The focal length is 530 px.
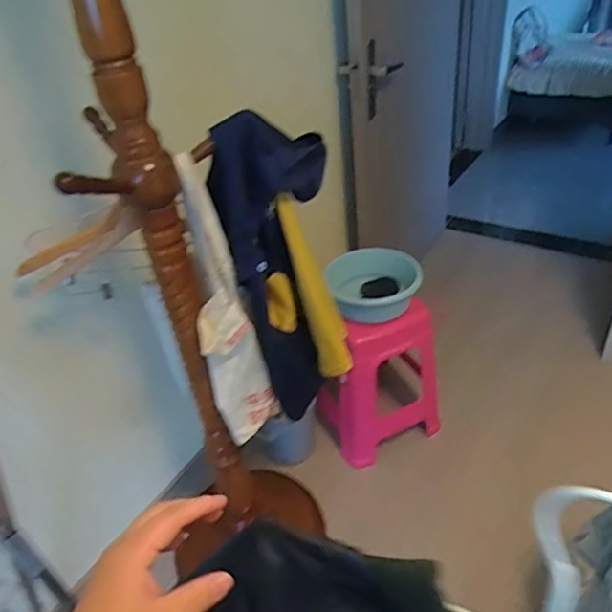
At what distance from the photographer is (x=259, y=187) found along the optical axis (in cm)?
86.2

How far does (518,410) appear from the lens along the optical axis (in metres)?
1.705

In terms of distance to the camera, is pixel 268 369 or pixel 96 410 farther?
pixel 96 410

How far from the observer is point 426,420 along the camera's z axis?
161.6 centimetres

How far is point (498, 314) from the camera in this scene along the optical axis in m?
2.078

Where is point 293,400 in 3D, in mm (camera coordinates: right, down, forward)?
(-27, 196, 1105)

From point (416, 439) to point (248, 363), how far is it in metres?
0.817

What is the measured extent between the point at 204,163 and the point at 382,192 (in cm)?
123.6

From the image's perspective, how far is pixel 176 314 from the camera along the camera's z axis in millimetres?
947

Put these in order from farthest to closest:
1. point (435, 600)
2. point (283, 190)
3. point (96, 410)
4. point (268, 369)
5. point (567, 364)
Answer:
1. point (567, 364)
2. point (96, 410)
3. point (268, 369)
4. point (283, 190)
5. point (435, 600)

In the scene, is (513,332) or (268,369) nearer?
(268,369)

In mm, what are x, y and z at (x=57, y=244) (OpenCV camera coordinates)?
(-434, -108, 927)

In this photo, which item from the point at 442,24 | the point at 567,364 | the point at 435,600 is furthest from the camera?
the point at 442,24

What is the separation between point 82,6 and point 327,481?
51.32 inches

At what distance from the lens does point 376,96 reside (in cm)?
169.9

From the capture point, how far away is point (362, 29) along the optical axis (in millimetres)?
1566

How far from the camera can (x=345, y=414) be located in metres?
1.527

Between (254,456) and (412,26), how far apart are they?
61.40 inches

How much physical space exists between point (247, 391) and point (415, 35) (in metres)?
1.536

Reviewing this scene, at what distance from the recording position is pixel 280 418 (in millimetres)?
1533

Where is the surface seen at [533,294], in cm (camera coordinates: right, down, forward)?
(89.4, -4.7, 208.6)

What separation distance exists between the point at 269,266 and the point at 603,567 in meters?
0.794

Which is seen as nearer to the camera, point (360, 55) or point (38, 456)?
point (38, 456)
